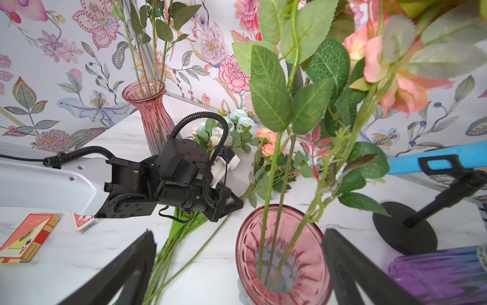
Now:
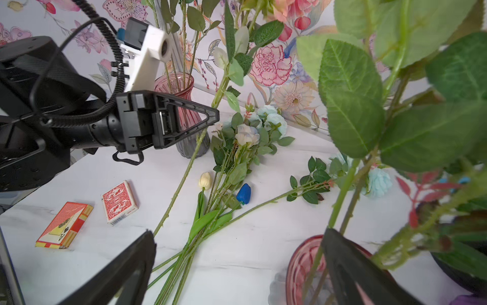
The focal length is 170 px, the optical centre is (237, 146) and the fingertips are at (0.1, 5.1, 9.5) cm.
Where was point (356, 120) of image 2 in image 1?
[271, 101]
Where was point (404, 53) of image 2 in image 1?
[298, 53]
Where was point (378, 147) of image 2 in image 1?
[291, 123]
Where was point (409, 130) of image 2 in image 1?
[300, 104]
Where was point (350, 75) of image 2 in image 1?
[268, 70]
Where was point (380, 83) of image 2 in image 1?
[283, 74]
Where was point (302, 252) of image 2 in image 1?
[253, 222]
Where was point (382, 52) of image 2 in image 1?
[286, 53]
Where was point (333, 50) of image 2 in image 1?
[257, 52]
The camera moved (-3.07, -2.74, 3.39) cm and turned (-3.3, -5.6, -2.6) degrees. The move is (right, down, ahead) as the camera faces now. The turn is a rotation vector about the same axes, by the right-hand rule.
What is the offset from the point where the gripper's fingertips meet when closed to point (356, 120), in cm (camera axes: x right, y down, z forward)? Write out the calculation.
In image 1: (271, 101)
Lens distortion: small
With the camera's turn undone = (271, 101) rotated by (3.3, 5.6, 2.6) degrees = (292, 91)
Shift in x = 292 - 356 = -64 px
Pixels from centre = 292 - 237 = 55 px
Depth = (focal length * move right - pixels from centre * move ahead) / shift = (170 * (-3.07) - 55 * 3.39) / (-64) = (-521.9 - 186.45) / (-64) = -708.35 / (-64) = 11.1 cm
Right of the camera = (x - centre x) * depth / focal length = (356 - 237) * 11.1 / 170 = 7.8 cm
Down from the camera = (y - centre y) * depth / focal length = (120 - 146) * 11.1 / 170 = -1.7 cm
From the fingertips = (right, down, depth) - fingertips = (7.8, -1.7, 11.1) - (0.1, 5.1, 9.5) = (7.7, -6.8, 1.6) cm
If I closed now, would that point be between the fingertips? no
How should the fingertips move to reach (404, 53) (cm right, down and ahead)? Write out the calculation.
In image 1: (298, 53)
Lens distortion: small
With the camera's turn undone = (298, 53) rotated by (3.3, 5.6, 2.6) degrees = (325, 39)
Shift in x = 325 - 404 = -79 px
Pixels from centre = 325 - 237 = 88 px
Depth = (focal length * move right - pixels from centre * move ahead) / shift = (170 * (-3.07) - 88 * 3.39) / (-79) = (-521.9 - 298.32) / (-79) = -820.22 / (-79) = 10.4 cm
Right of the camera ≈ 10.2 cm
Down from the camera ≈ -5.3 cm
From the fingertips = (right, down, depth) - fingertips = (10.2, -5.3, 10.4) - (0.1, 5.1, 9.5) = (10.1, -10.4, 0.9) cm
If I closed now, would that point be between the fingertips? no
